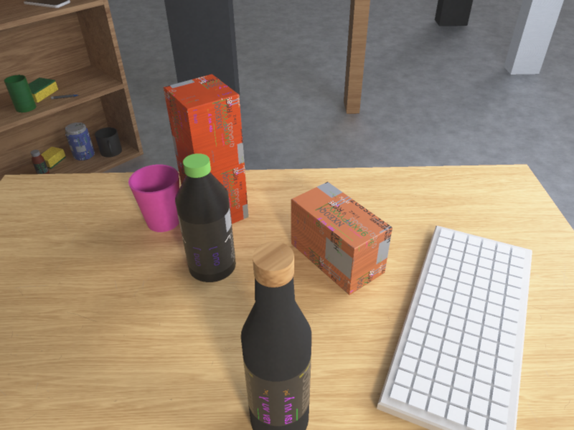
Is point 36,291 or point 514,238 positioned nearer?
point 36,291

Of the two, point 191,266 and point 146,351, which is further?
point 191,266

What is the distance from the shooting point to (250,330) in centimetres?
39.2

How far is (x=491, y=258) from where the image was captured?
0.648 meters

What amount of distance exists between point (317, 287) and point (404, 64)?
2384 mm

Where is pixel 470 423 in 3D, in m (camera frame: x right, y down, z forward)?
(0.178, 0.203, 0.476)

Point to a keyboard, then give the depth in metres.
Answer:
(462, 337), 0.556 metres

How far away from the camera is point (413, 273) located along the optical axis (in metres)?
0.652

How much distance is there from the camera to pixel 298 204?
0.636 metres

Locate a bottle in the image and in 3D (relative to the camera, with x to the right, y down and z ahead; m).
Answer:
(205, 221), at (-0.096, 0.008, 0.577)

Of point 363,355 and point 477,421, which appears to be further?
point 363,355

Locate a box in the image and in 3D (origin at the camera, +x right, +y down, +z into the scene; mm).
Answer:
(340, 236), at (64, 26, 587)

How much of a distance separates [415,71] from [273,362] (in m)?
2.546

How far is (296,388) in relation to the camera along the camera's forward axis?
419mm

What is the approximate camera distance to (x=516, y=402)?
495 millimetres

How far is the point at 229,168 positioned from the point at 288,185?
6.24 inches

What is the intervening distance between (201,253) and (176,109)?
0.185 meters

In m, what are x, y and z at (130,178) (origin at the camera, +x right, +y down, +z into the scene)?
(-0.220, -0.052, 0.689)

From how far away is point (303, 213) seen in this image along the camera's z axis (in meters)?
0.633

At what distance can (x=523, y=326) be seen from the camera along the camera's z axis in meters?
0.567
